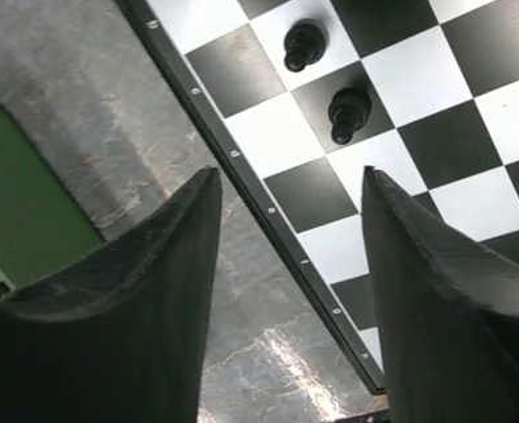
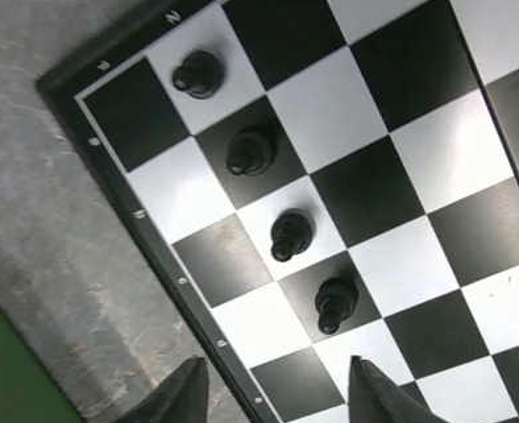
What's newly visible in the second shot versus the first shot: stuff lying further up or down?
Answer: up
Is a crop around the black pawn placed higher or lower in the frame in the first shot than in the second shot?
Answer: higher
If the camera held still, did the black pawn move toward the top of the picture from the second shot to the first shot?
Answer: yes
